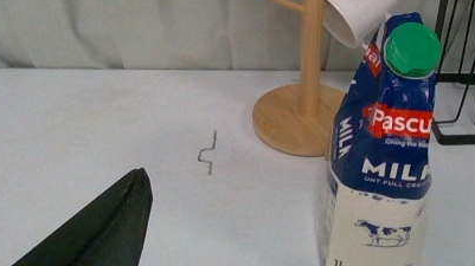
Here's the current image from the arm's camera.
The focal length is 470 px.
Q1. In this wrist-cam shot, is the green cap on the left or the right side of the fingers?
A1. right

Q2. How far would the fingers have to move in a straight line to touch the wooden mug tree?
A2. 42.6 cm

